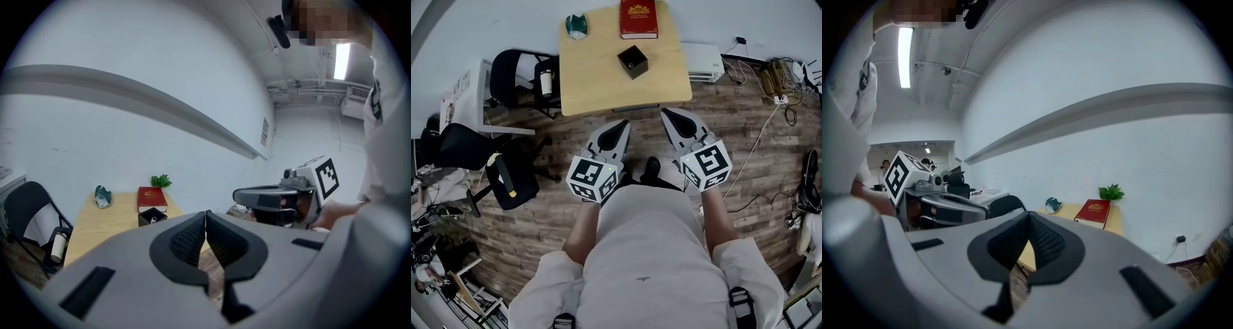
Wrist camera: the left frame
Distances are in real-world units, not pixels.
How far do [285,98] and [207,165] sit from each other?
2735 mm

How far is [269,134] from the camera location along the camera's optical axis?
6.922 ft

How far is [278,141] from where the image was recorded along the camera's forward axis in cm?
218.6

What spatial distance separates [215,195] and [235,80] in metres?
1.58

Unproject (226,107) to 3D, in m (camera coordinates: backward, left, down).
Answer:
(-0.938, -0.220, -0.608)

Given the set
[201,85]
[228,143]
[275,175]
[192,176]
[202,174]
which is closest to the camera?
[201,85]

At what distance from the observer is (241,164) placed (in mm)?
1711

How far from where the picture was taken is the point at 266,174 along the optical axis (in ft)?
7.54

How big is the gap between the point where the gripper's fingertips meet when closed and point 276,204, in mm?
98

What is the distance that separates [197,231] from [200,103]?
33.86 inches

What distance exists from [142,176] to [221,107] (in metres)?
0.96

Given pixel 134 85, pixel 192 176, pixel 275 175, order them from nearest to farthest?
pixel 134 85 < pixel 192 176 < pixel 275 175

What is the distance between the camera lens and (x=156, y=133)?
0.70 metres

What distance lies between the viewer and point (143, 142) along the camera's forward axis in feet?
2.16

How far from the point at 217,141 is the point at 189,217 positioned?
115.4 cm

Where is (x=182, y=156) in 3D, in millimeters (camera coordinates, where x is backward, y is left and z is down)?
(-909, 220, -70)

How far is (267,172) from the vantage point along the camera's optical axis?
227.8 centimetres

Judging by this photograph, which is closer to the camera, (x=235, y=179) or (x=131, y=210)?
(x=131, y=210)

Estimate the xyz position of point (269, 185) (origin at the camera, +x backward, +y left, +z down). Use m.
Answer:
(-2.186, -1.621, 0.518)

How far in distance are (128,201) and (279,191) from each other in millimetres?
786

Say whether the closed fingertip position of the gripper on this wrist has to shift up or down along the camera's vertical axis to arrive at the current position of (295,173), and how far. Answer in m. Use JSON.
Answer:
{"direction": "up", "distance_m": 0.036}

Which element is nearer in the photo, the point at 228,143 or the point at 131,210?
the point at 131,210

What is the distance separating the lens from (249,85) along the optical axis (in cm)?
120.6

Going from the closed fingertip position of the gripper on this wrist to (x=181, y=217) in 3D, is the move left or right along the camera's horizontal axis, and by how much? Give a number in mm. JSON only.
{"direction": "left", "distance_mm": 33}

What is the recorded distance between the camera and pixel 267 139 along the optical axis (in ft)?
6.57

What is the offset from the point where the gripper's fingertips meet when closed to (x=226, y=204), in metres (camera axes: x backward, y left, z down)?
(-1.563, -0.380, 0.682)

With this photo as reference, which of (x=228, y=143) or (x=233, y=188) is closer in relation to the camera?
(x=228, y=143)
